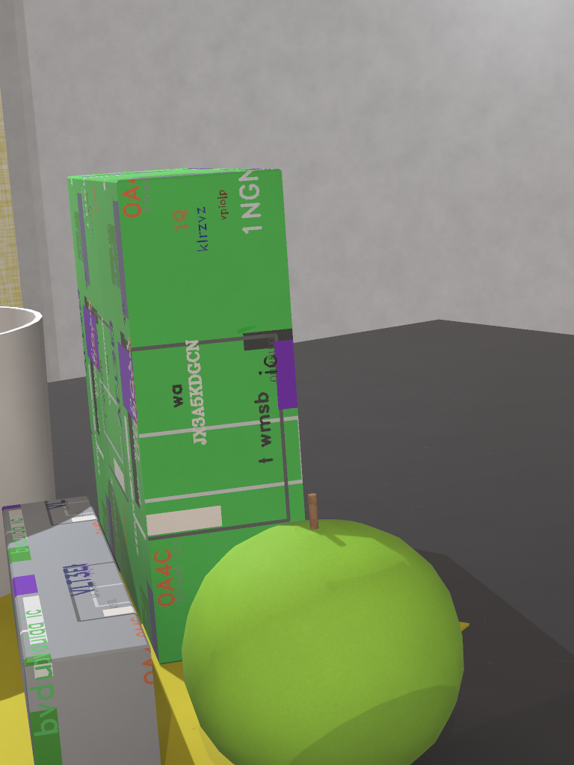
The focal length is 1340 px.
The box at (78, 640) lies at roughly 40.7 centimetres from the camera.
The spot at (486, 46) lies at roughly 292.9 centimetres from the camera.
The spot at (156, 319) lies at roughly 47.8 centimetres from the camera.
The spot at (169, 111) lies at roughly 317.8 centimetres from the camera.
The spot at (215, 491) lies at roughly 49.3 centimetres from the camera.
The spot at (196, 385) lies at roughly 48.5 centimetres from the camera.
